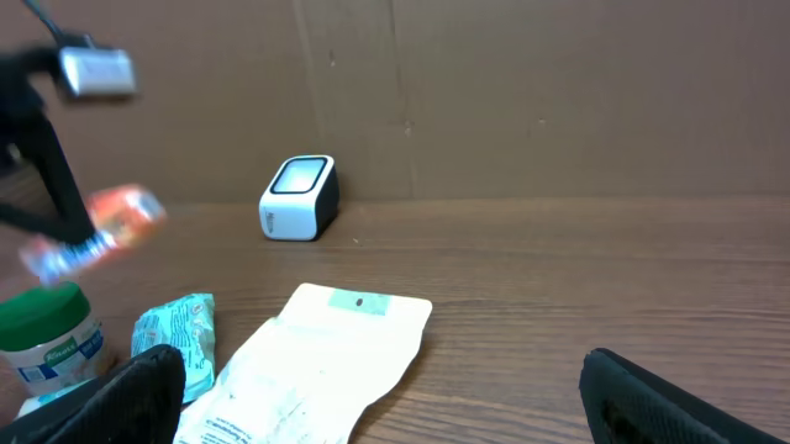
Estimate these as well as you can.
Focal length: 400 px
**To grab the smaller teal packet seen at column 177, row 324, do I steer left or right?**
Confirmed: left.

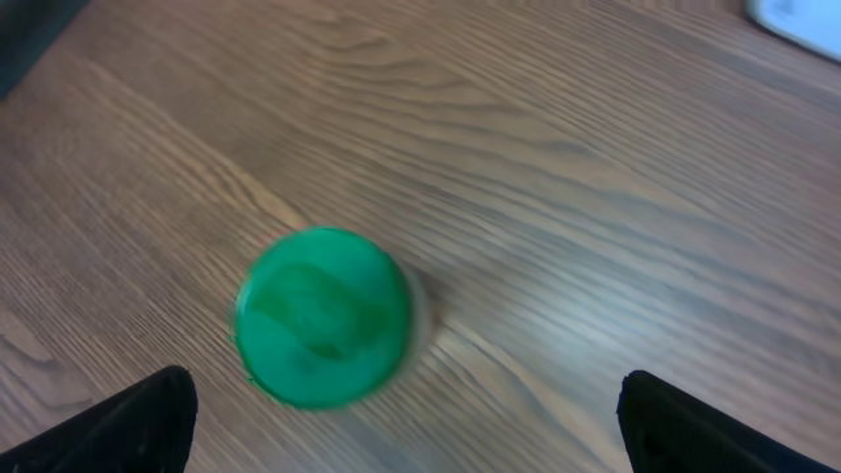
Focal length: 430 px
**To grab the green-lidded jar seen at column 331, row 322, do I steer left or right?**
Confirmed: left.

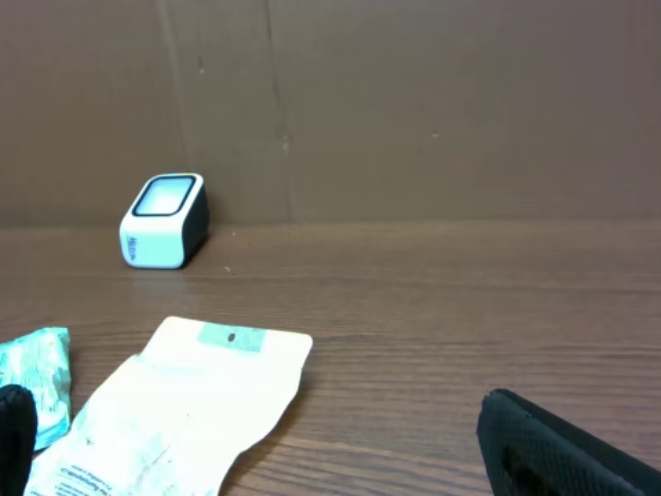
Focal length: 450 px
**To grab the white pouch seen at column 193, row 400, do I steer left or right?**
Confirmed: left.

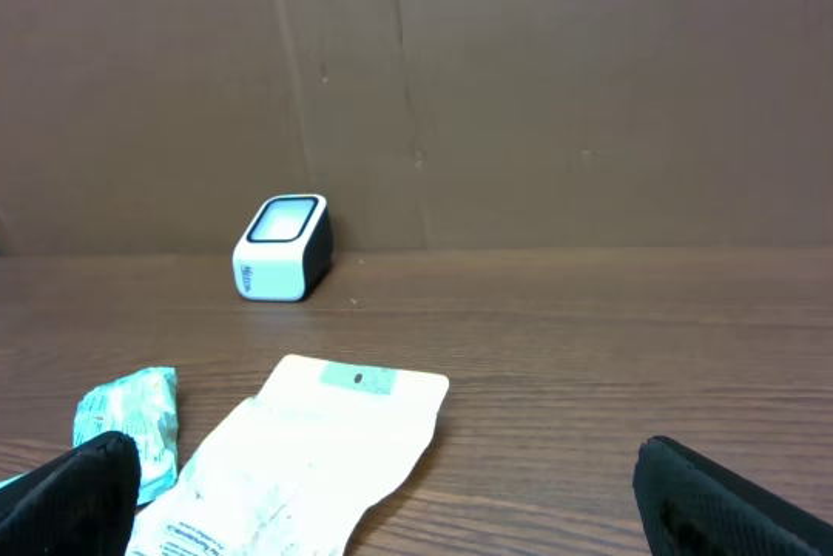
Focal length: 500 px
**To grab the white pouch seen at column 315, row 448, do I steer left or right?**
Confirmed: left.

